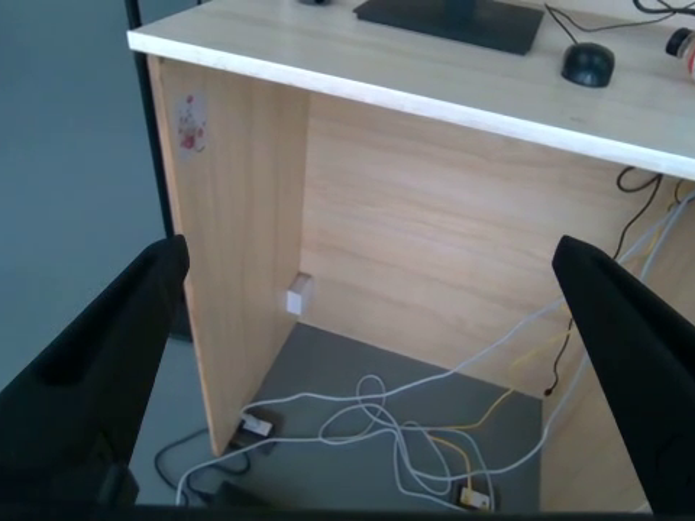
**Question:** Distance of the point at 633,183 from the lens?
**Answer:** 87.1 centimetres

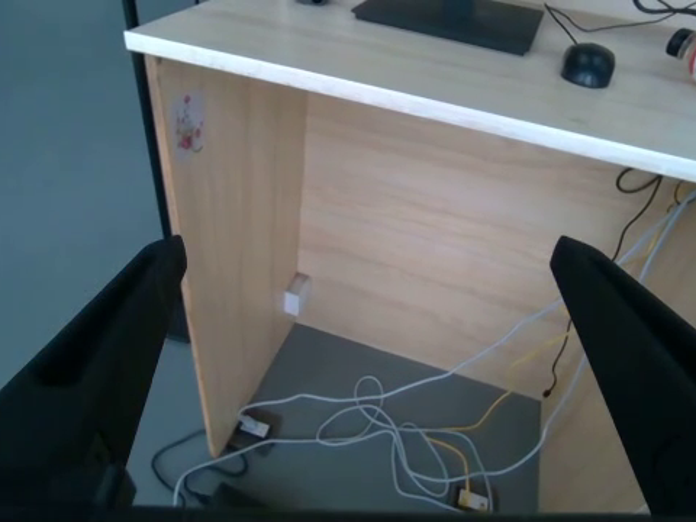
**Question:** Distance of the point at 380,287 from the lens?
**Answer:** 119.3 centimetres

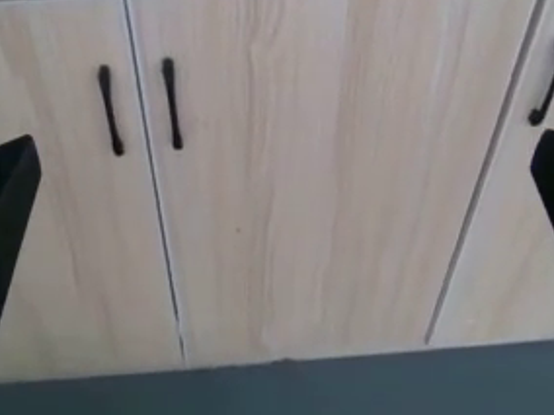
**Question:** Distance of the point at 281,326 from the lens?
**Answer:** 112.4 centimetres

